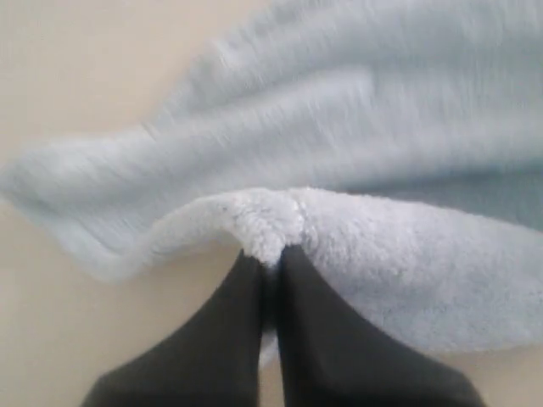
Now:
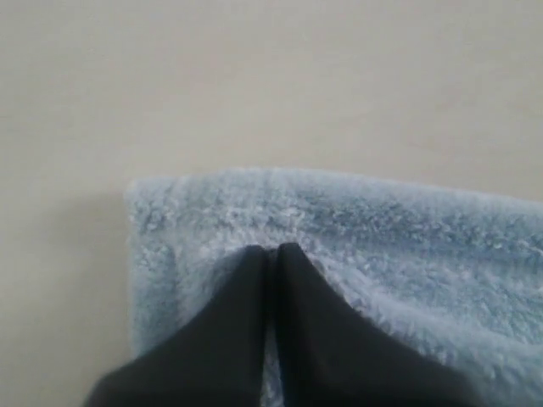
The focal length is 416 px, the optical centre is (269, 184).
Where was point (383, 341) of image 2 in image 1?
on the gripper
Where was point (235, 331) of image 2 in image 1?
on the gripper
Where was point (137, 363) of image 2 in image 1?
on the gripper
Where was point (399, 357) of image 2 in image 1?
on the gripper
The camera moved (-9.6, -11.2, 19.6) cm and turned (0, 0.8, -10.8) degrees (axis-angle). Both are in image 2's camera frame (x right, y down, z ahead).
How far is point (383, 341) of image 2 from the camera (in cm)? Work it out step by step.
Same point in image 1: it moves with the camera, so can't triangulate
Depth ≈ 6.9 cm
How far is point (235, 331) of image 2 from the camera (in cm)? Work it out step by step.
Same point in image 1: it moves with the camera, so can't triangulate
Depth ≈ 7.2 cm
